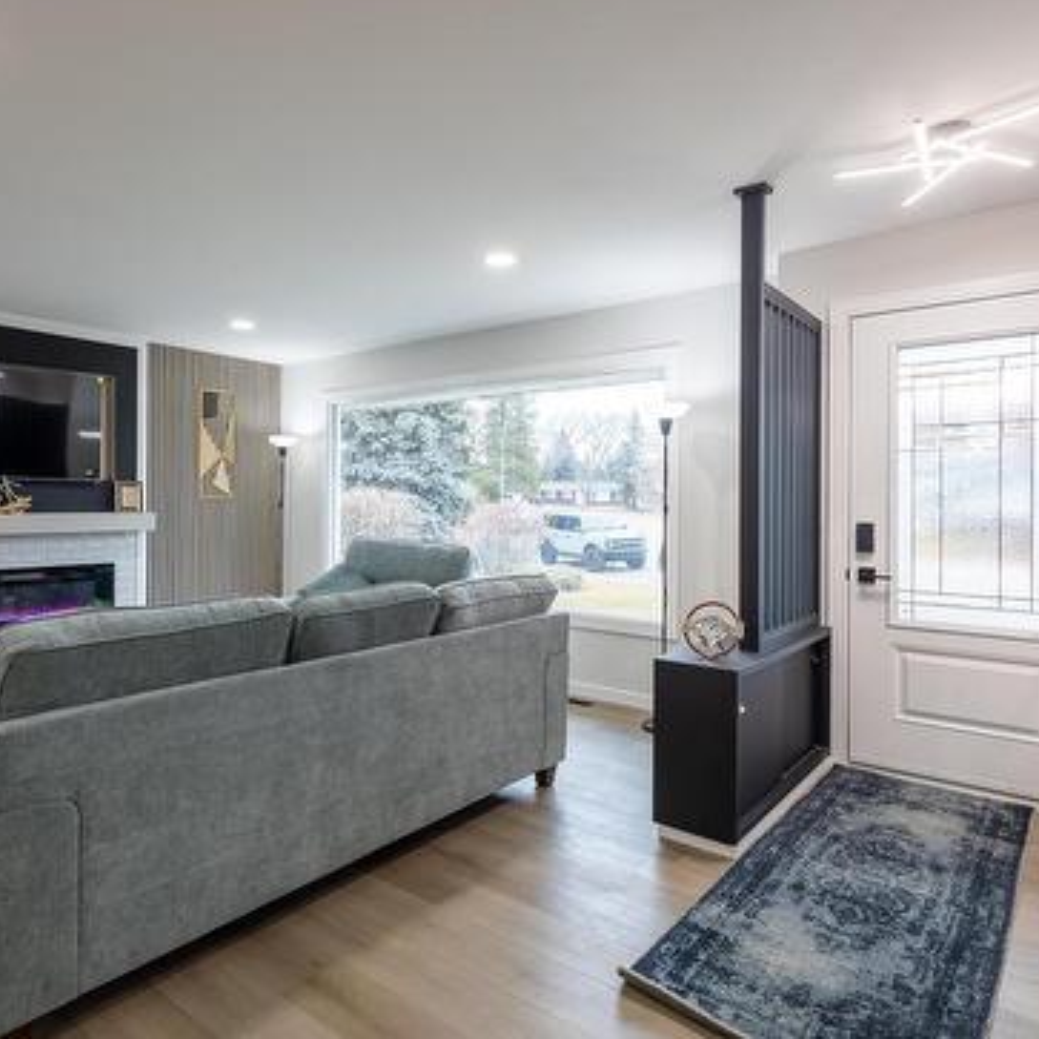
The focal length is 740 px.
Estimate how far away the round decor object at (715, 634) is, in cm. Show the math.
Edges: (680, 630), (744, 630)
Real size: about 24.5 cm
Size in pixels = 744 - 680 = 64 px
Distance from the camera = focal length * real size / size in pixels = 740 * 24.5 / 64 = 283.3 cm
